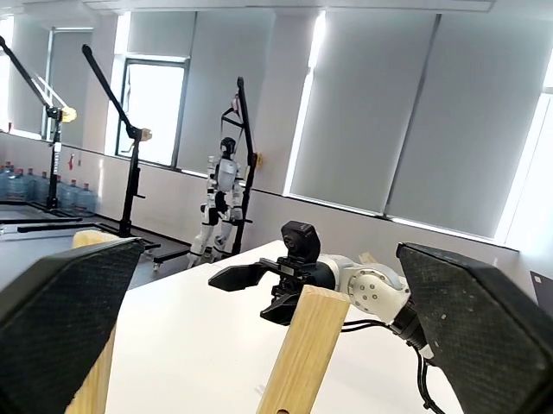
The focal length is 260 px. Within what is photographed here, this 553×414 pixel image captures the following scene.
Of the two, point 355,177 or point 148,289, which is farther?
point 355,177

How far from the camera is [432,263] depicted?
0.075 metres

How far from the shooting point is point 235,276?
1.029 ft

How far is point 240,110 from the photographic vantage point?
7.253ft

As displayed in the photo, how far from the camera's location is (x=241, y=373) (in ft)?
1.373

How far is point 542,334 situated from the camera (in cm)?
5.0

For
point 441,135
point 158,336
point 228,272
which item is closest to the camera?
point 228,272

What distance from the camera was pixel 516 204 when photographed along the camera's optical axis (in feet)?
7.464

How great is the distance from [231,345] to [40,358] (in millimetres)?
457

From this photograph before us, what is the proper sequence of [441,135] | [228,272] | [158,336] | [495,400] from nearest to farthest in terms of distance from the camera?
1. [495,400]
2. [228,272]
3. [158,336]
4. [441,135]

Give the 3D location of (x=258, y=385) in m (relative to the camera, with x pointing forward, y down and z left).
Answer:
(0.403, 0.246, 0.027)

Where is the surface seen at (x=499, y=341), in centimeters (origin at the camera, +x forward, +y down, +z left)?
(5.6, 2.5, -4.8)

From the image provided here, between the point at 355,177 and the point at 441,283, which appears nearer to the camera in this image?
the point at 441,283

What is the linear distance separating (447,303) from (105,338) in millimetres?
96

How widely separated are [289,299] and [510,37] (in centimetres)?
316.7

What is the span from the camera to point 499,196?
2.306m

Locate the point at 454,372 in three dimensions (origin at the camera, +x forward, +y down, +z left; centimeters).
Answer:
(6.8, 3.8, -4.6)

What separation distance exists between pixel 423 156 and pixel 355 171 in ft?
2.028

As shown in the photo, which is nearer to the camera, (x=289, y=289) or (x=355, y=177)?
(x=289, y=289)

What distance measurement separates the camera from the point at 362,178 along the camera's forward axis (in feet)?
8.677

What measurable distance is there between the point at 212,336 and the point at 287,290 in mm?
256

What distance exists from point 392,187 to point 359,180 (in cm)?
32.4

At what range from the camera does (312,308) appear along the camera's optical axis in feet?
0.554
